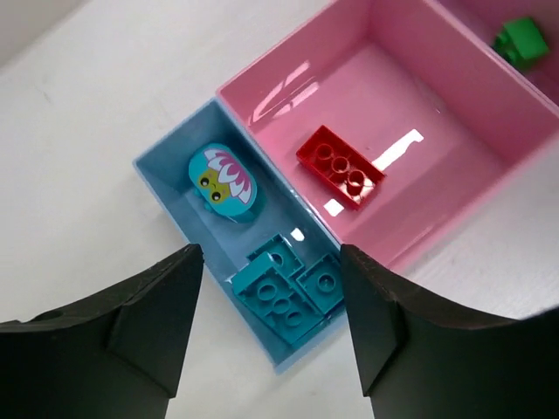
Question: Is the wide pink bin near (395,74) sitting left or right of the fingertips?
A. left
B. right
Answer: B

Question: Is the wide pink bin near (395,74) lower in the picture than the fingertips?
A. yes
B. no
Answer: B

